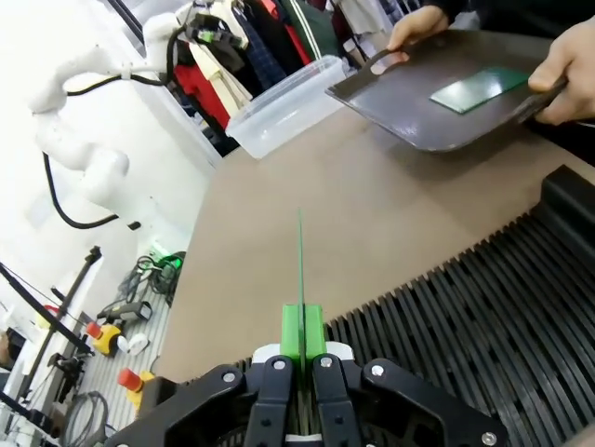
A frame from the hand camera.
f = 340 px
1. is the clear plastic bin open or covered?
open on top
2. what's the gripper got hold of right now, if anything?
it's holding a thin green sheet or board, seen edge-on.
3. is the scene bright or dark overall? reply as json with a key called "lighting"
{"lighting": "bright"}
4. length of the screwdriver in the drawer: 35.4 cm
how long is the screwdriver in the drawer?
the screwdriver in the drawer is 35.4 cm long.
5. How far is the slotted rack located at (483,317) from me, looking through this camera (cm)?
21.7 cm
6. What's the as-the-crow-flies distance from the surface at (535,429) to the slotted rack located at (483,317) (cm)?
9.6 cm
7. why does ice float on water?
ice floats because it's less dense than liquid water.
